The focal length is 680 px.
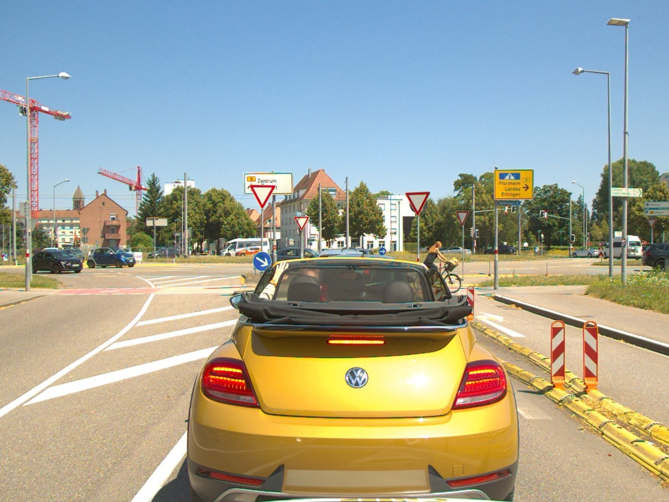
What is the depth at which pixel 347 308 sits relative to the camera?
3783 mm

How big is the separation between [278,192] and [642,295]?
13617 mm

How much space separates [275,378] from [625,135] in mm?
20026

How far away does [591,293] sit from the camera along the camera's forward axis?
68.0 ft

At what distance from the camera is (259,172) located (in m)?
25.5

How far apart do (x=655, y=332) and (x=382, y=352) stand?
9795 millimetres

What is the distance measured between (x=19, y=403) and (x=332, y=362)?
490 cm

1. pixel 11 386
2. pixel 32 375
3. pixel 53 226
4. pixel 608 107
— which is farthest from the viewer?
pixel 53 226

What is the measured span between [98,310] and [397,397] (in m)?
16.7

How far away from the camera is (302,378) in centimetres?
326

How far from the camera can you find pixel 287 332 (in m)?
3.39

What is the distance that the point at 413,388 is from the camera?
325cm

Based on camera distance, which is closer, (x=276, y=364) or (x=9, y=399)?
(x=276, y=364)

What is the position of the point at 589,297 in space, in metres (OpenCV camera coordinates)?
(7.33, 1.27, 19.19)

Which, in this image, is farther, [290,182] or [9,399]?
[290,182]

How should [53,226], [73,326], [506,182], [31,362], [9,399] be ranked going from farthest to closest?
[53,226] > [506,182] > [73,326] > [31,362] > [9,399]

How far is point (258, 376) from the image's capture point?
3.37 metres

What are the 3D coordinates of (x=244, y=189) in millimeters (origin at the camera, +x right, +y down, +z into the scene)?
(-3319, -2172, 25061)

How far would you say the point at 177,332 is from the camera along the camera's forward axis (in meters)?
12.7

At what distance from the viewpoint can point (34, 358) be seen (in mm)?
10060

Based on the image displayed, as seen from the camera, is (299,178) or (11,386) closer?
(11,386)

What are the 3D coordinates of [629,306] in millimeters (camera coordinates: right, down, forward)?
(7114, 1287, 16059)

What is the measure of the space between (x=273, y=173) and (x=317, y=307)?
2209 centimetres
